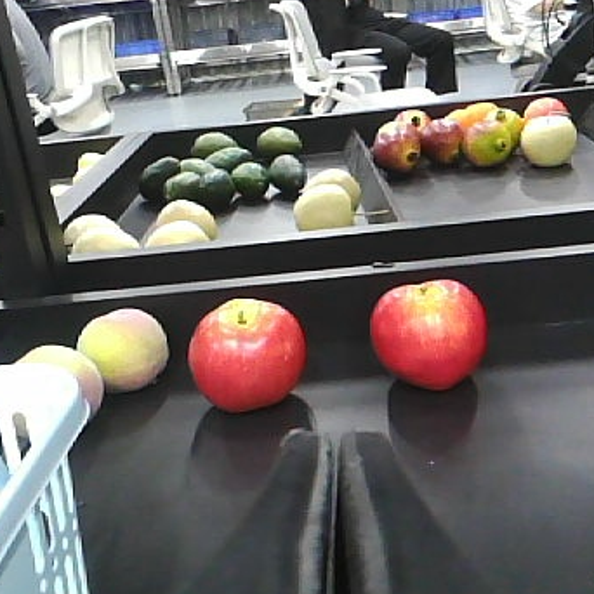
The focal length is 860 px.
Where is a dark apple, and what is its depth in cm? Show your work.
Position in the image: (431, 323)
Opposite edges: (370, 335), (487, 335)
Size in pixels = 487 - 370 = 117 px
Actual size ≈ 9.6 cm
Distance = focal length · actual size / size in pixels = 860 · 9.6 / 117 = 70.6 cm
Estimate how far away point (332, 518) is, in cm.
9.8
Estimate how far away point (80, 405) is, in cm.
44.7
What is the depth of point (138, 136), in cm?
155.2
